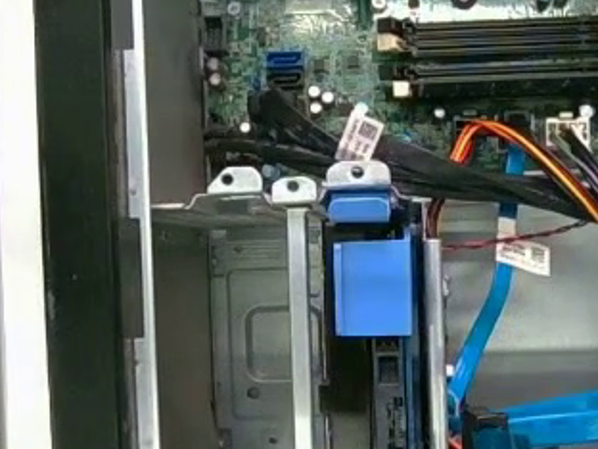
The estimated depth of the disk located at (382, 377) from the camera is 21.3 cm.
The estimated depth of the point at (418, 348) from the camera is 21.9 cm.
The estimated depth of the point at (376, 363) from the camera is 21.1 cm.
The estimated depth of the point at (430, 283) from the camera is 21.7 cm.
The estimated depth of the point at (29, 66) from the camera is 39.4 cm.
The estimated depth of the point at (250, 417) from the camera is 36.6 cm.
